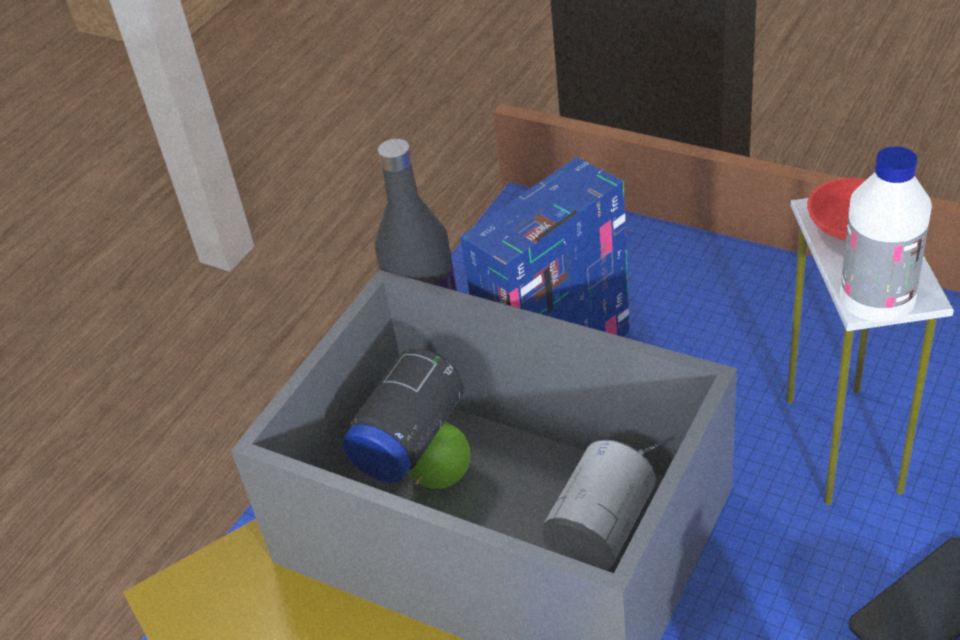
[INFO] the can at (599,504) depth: 117.4 cm.
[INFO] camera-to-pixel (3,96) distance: 359.5 cm.
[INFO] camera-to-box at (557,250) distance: 126.8 cm.
